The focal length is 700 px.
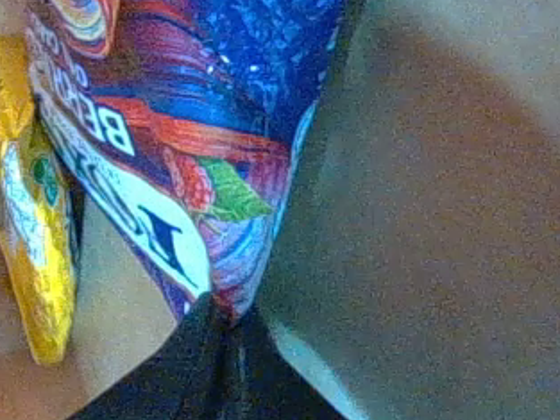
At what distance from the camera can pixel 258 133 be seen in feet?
0.351

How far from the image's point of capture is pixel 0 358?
26.6cm

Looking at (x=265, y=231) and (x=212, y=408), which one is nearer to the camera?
(x=212, y=408)

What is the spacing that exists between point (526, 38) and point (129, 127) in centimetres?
6.9

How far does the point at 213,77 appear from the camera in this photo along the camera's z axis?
10.5 centimetres

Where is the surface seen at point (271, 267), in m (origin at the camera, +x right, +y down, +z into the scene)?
(-0.002, 0.012, 0.143)

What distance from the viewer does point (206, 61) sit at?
0.104 metres

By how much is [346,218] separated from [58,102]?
0.229ft

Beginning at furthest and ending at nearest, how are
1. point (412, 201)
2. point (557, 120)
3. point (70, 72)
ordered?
point (70, 72)
point (412, 201)
point (557, 120)

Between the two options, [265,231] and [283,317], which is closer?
[265,231]

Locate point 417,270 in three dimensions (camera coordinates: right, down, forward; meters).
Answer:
(0.021, 0.009, 0.106)

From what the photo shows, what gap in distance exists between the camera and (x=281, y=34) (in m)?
0.099

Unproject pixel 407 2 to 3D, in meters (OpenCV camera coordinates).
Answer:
(0.018, -0.029, 0.099)

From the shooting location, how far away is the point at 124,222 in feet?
0.465

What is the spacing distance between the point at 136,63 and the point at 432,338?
6.5 cm

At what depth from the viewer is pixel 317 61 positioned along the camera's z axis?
0.101 metres

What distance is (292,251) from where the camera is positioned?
135 millimetres

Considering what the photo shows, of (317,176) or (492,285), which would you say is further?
(317,176)

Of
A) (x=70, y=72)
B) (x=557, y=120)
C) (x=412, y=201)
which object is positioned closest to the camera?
(x=557, y=120)

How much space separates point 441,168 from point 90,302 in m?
0.177

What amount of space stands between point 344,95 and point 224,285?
39mm

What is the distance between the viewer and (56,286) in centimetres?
22.0

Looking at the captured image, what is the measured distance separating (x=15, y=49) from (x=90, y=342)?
11.0cm
